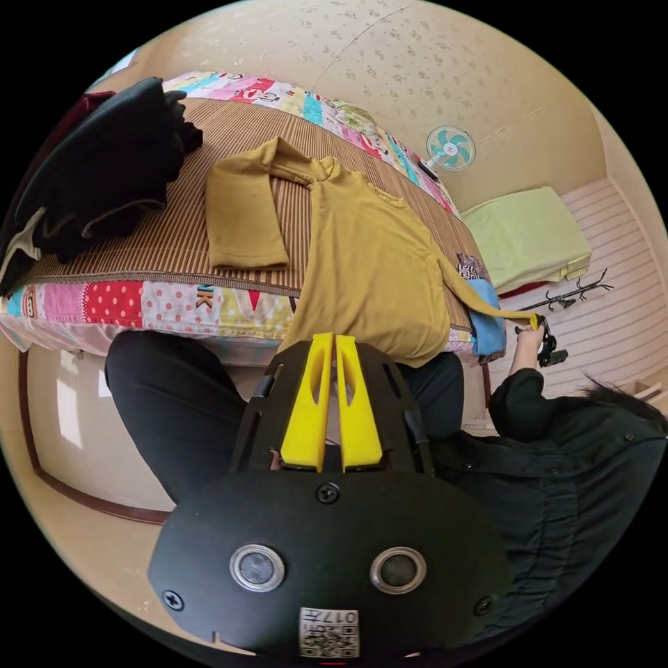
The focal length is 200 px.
Query: Give an estimate of the distance between the point at (387, 242) and the point at (356, 297). (in cm) Tell me briefly.
Result: It comes to 23.9 centimetres.
Query: So how far away from us is the point at (360, 227) in this picture? (in cm) Tell me briefly.
Result: I'd estimate 43.1 centimetres.
Query: Is the point at (308, 250) set back farther from the camera than the point at (387, 242)?
Result: No
Query: Could you estimate how far the point at (323, 218) is from the camera? (in cm) Tell me briefly.
Result: Around 37.1 centimetres.
